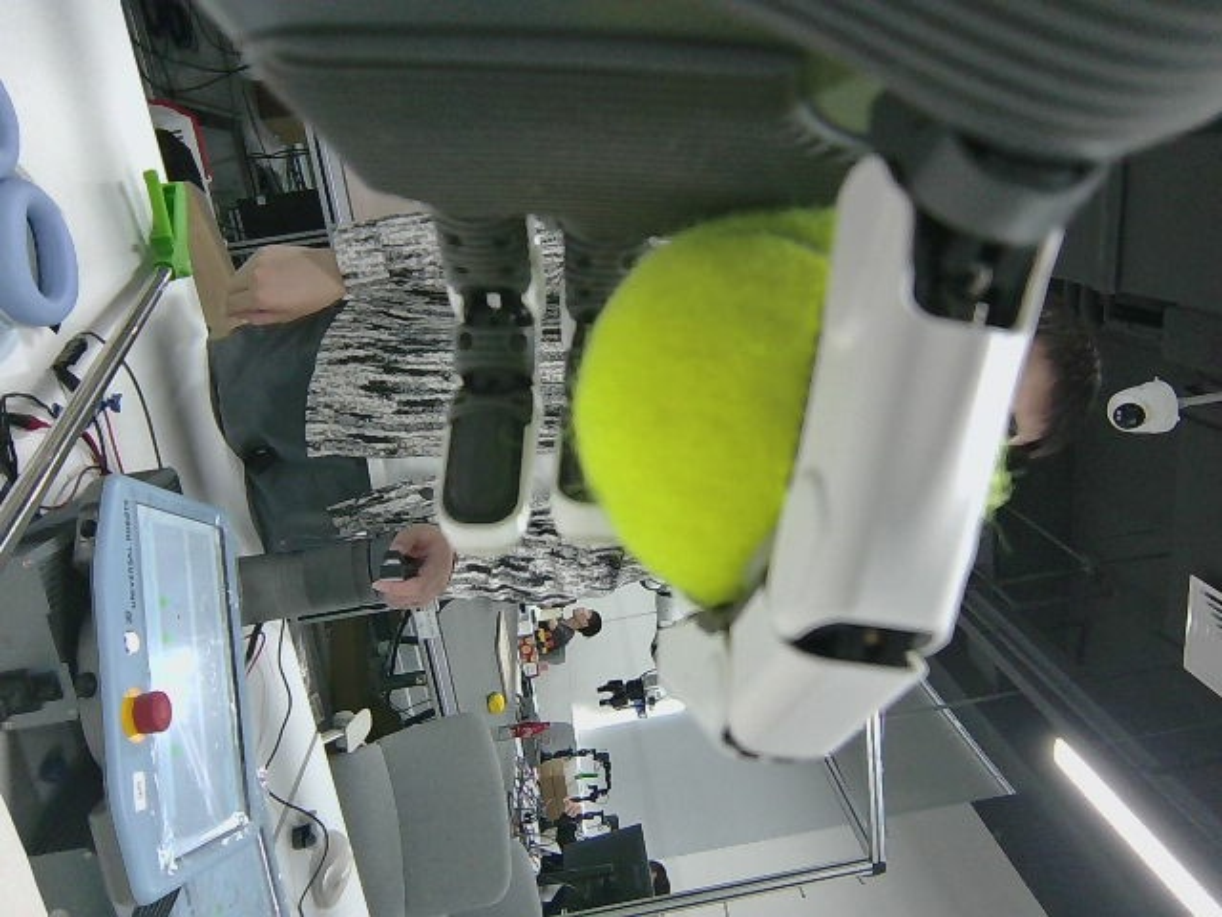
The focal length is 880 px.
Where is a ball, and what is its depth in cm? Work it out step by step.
Position in the image: (694, 381)
Edges: (658, 576), (722, 221)
Span in pixels = sqrt((722 - 658)^2 + (576 - 221)^2) = 361 px
Physical span ≈ 4.6 cm
Distance from the camera = focal length * physical span / span in pixels = 880 * 4.6 / 361 = 11.2 cm
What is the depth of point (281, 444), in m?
1.15
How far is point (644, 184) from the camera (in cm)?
9.7
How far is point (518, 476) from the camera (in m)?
0.18
